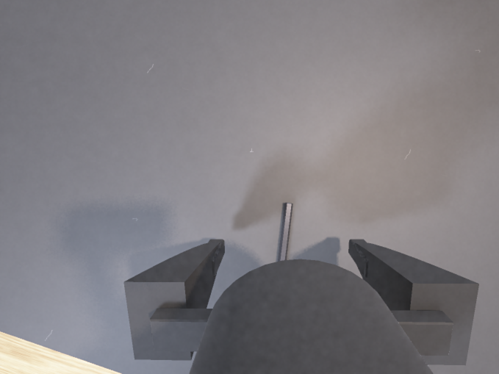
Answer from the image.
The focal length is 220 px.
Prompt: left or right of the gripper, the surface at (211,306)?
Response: left

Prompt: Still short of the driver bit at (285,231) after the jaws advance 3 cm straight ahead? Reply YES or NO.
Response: NO

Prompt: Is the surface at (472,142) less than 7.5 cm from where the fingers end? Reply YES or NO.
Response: NO

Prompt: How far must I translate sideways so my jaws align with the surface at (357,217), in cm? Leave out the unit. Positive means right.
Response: 5.4

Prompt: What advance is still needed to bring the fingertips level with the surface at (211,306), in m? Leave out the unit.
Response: 0.007

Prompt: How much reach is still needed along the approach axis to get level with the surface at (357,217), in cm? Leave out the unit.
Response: 2.5

